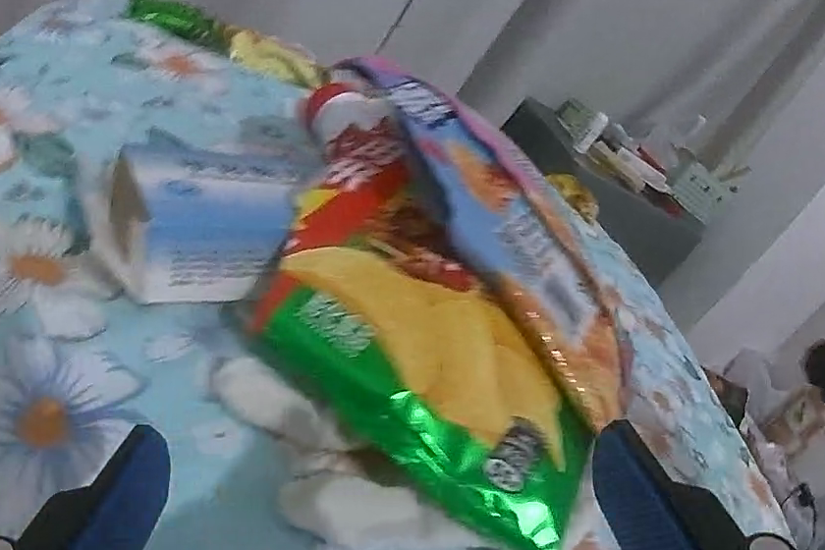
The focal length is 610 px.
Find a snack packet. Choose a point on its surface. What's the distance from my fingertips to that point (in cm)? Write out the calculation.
Where the fingertips would meet: pixel (381, 431), depth: about 13.1 cm
Snack packet: pixel (371, 315), depth: about 20.4 cm
Ahead = object depth - fingertip depth = 20.4 - 13.1 = 7.3 cm
Right of the fingertips: about -0.4 cm
Down from the fingertips: about -2.0 cm
Straight-line distance = sqrt(ahead^2 + right^2 + down^2) = sqrt(7.3^2 + (-0.4)^2 + (-2.0)^2) = 7.6 cm
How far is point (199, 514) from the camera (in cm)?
15.9
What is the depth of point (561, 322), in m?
0.233
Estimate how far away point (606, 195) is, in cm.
126.8
